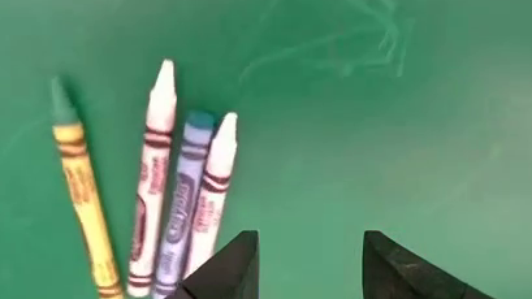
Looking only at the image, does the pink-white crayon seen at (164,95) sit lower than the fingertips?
no
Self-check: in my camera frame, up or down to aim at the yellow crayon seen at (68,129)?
up
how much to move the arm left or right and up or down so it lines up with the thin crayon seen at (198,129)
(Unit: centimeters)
3.6 to the left, 2.5 up
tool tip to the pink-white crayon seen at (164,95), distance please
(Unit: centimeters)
6.7
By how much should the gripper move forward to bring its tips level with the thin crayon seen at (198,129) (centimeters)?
3.5
